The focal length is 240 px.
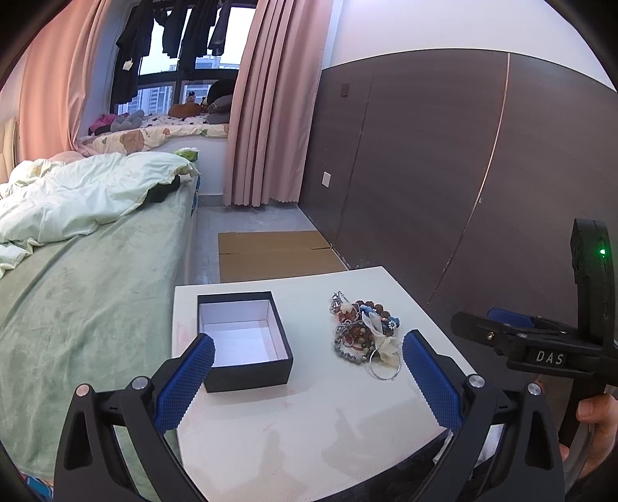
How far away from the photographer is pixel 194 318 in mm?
333

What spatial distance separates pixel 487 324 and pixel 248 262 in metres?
1.208

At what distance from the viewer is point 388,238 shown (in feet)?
3.367

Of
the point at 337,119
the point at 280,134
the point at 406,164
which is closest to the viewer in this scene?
the point at 406,164

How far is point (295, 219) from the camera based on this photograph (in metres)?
1.794

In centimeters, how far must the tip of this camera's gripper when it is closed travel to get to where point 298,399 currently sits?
18.8

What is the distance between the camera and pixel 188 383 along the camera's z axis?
0.251 ft

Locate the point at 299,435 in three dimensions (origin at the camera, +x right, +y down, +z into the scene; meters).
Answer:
(-0.010, 0.195, 0.221)

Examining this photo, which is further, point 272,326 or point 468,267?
point 468,267

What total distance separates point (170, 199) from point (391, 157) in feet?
3.027

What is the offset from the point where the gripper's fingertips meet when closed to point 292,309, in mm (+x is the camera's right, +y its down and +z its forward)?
(-27, 41, 265)

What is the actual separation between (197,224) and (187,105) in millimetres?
1351

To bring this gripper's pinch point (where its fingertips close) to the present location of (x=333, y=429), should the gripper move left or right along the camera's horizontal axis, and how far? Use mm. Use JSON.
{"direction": "right", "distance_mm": 30}

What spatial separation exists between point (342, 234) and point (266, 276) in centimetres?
51.8

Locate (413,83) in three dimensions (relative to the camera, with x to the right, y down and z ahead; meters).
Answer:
(0.446, -0.776, 0.723)

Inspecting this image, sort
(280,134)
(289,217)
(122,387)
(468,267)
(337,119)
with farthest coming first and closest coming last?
(289,217), (280,134), (337,119), (468,267), (122,387)

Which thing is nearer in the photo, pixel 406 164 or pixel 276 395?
pixel 276 395

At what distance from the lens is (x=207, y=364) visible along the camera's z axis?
3.73 inches

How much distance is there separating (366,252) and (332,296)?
2.622 ft

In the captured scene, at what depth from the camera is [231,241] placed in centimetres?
138.4

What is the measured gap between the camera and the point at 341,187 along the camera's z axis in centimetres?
135.0

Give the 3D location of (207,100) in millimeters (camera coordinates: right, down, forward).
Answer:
(-890, -1444, 1575)

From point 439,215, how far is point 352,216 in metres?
0.586

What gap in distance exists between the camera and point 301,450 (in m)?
0.204

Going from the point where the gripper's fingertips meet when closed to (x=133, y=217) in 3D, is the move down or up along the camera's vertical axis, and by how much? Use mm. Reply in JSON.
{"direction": "up", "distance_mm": 174}

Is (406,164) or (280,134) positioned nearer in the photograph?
(406,164)

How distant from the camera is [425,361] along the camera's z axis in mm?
85
